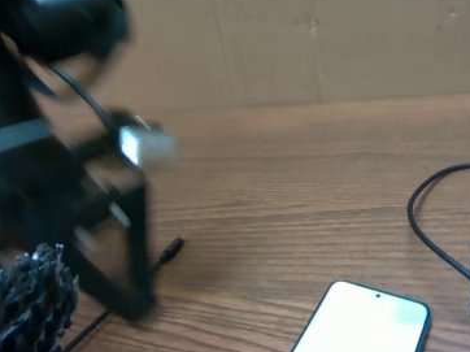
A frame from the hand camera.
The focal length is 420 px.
which way in the cam pic up or down so the jaws face the phone at pixel [368, 321]
Reply in plain English.
Move the hand down.

Is the phone at pixel [368, 321] leftward or rightward of the gripper? Reply in plain English.
The answer is right.

Distance from the jaw tips to the phone at pixel [368, 321] along the approach axis? A rough figure will do. Reply in plain English.
I'd say 5 inches.

